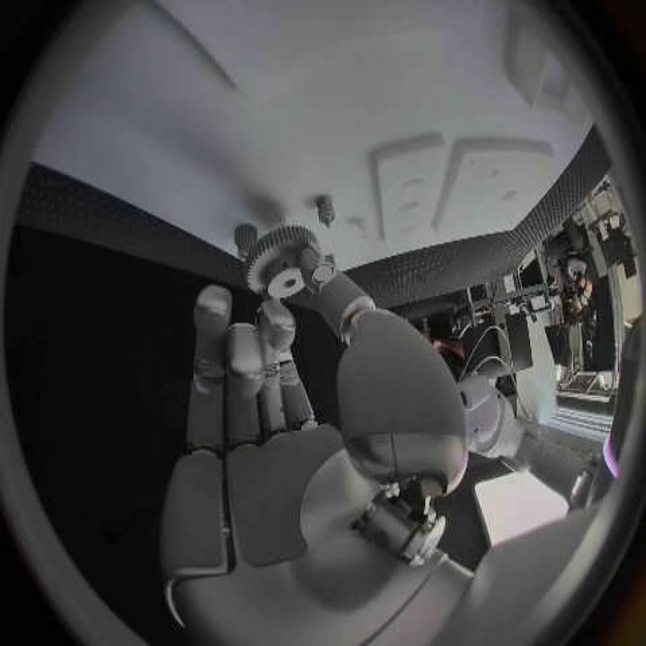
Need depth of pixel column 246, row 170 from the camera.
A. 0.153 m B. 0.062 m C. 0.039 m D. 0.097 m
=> D. 0.097 m
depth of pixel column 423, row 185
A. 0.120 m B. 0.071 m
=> A. 0.120 m
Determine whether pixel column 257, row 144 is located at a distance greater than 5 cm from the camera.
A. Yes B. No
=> A. Yes
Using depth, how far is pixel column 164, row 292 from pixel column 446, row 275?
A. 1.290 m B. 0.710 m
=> B. 0.710 m
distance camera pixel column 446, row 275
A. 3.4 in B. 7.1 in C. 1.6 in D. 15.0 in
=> D. 15.0 in
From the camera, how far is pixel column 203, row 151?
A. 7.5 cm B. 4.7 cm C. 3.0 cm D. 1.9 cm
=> A. 7.5 cm
